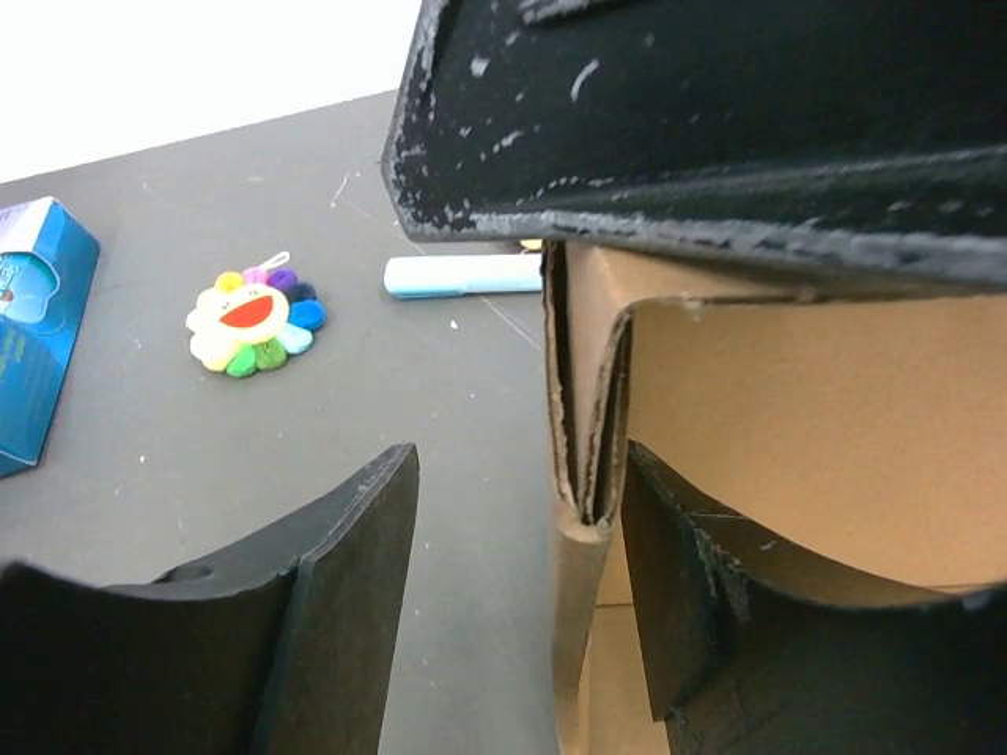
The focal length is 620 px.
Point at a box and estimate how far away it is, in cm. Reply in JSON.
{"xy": [47, 250], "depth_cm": 35.8}
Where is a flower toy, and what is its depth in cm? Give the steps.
Position in the image: (260, 315)
Edges: (191, 342), (315, 298)
Span in pixels = sqrt((315 - 191)^2 + (342 - 298)^2) = 132 px
Physical span ≈ 6.9 cm
Depth = focal length * physical span / span in pixels = 620 * 6.9 / 132 = 32.4 cm
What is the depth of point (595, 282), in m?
0.067
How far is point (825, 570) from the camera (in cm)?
7.5
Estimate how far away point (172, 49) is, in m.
0.480
